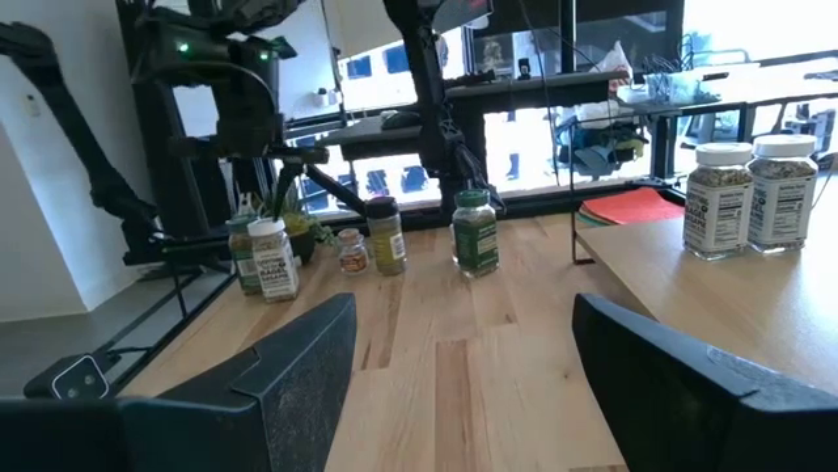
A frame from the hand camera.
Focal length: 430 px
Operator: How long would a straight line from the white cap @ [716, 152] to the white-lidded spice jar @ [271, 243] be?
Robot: roughly 499 millimeters
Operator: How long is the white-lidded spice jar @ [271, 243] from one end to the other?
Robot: roughly 110 millimeters
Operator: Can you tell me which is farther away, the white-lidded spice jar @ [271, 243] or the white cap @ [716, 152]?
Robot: the white-lidded spice jar
